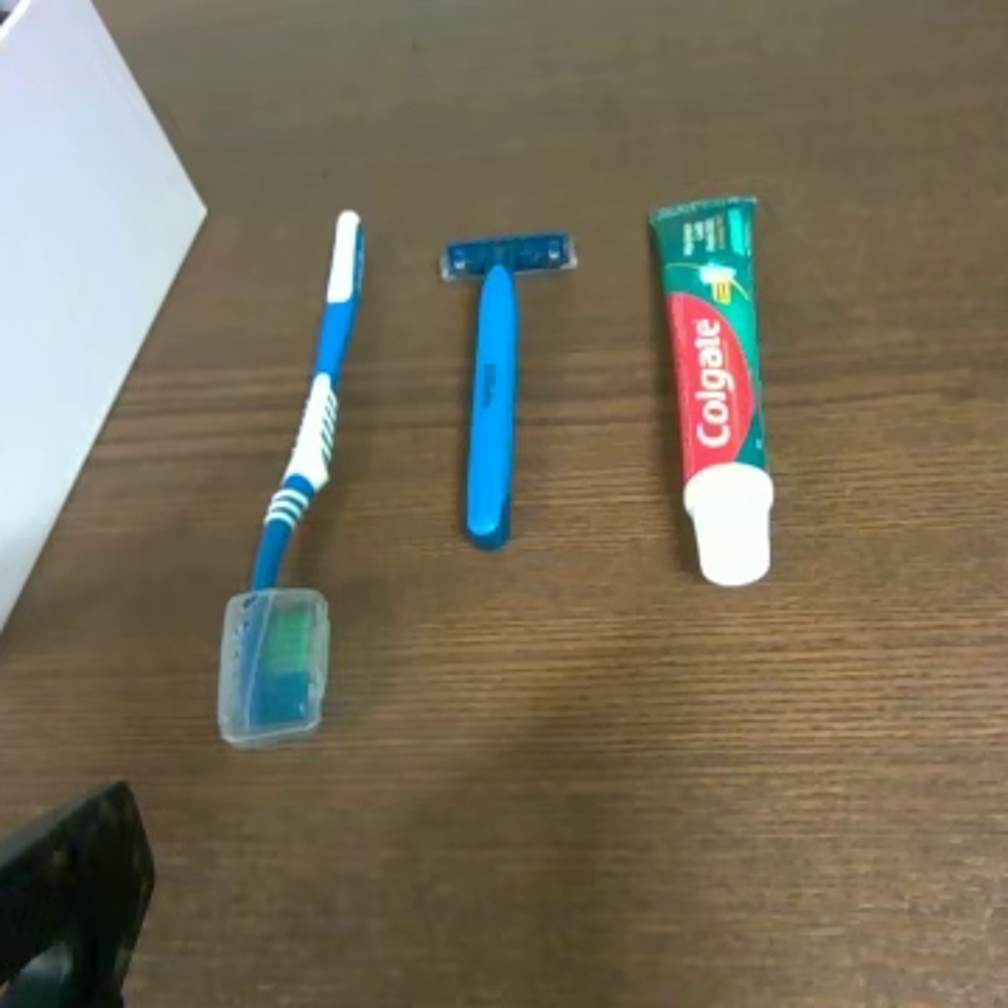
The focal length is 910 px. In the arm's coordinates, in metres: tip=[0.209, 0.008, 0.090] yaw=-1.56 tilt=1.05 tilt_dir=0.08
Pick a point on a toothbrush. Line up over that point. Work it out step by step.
Toothbrush: at (306, 466)
Where the gripper would land: (646, 980)
Offset right in the picture ~ -0.088 m
Offset up in the picture ~ 0.125 m
Picture right, in the arm's axes = (cos(yaw), sin(yaw)) = (cos(-1.56), sin(-1.56)) = (0.011, -1.000)
Picture up, in the arm's axes = (-sin(yaw), cos(yaw)) = (1.000, 0.011)
Move = offset right * picture right + offset up * picture up = -0.088 * (0.011, -1.000) + 0.125 * (1.000, 0.011) = (0.124, 0.089) m
Target = tip + move = (0.209, 0.008) + (0.124, 0.089) = (0.333, 0.097) m
Length of the move = sqrt(0.124**2 + 0.089**2) = 0.153 m
Already lined up (within 0.02 m)? 0.153 >= 0.02, so no
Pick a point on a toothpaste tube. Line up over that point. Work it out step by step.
Toothpaste tube: at (698, 233)
Where the gripper would land: (646, 980)
Offset right in the picture ~ 0.024 m
Offset up in the picture ~ 0.205 m
Picture right, in the arm's axes = (cos(yaw), sin(yaw)) = (cos(-1.56), sin(-1.56)) = (0.011, -1.000)
Picture up, in the arm's axes = (-sin(yaw), cos(yaw)) = (1.000, 0.011)
Move = offset right * picture right + offset up * picture up = 0.024 * (0.011, -1.000) + 0.205 * (1.000, 0.011) = (0.205, -0.022) m
Target = tip + move = (0.209, 0.008) + (0.205, -0.022) = (0.414, -0.014) m
Length of the move = sqrt(0.205**2 + (-0.022)**2) = 0.206 m
Already lined up (within 0.02 m)? 0.206 >= 0.02, so no
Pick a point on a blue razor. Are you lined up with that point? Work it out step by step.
Blue razor: at (525, 253)
Where the gripper would land: (646, 980)
Offset right in the picture ~ -0.032 m
Offset up in the picture ~ 0.211 m
Picture right, in the arm's axes = (cos(yaw), sin(yaw)) = (cos(-1.56), sin(-1.56)) = (0.011, -1.000)
Picture up, in the arm's axes = (-sin(yaw), cos(yaw)) = (1.000, 0.011)
Move = offset right * picture right + offset up * picture up = -0.032 * (0.011, -1.000) + 0.211 * (1.000, 0.011) = (0.211, 0.034) m
Target = tip + move = (0.209, 0.008) + (0.211, 0.034) = (0.420, 0.042) m
Length of the move = sqrt(0.211**2 + 0.034**2) = 0.214 m
Lined up (within 0.02 m)? 0.214 >= 0.02, so no
